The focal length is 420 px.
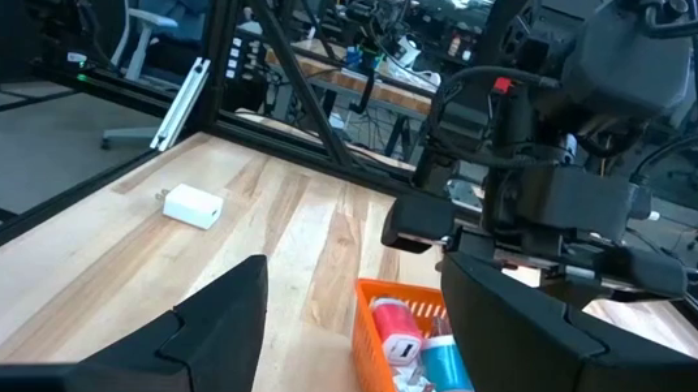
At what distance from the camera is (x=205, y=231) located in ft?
1.35

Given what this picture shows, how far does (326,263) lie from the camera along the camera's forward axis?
16.88 inches

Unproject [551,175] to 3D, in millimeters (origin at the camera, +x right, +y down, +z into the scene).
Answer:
(111, -11, 241)

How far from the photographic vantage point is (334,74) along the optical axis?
5.125ft

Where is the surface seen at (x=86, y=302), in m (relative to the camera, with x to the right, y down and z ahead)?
(-0.185, 0.075, 0.286)

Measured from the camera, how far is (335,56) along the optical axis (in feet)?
5.67

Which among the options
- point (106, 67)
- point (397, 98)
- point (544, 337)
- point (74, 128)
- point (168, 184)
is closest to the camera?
point (544, 337)

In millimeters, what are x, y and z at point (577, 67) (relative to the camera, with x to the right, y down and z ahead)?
(123, -69, 236)

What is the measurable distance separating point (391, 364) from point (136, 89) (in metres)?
0.59

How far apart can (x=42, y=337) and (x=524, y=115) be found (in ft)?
1.14

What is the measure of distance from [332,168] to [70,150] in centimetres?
198.6

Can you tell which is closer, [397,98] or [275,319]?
[275,319]

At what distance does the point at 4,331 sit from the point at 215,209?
0.661 ft

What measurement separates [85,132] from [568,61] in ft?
8.52

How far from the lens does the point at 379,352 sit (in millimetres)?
258

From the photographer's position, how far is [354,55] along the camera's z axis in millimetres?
1726

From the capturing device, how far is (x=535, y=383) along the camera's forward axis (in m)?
0.07

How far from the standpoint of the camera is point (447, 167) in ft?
2.08

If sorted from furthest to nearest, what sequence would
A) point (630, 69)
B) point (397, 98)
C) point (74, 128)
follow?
point (74, 128)
point (397, 98)
point (630, 69)

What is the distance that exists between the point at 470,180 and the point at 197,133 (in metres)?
0.44

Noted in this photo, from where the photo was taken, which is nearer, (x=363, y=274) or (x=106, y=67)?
(x=363, y=274)

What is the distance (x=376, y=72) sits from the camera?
1.69 m
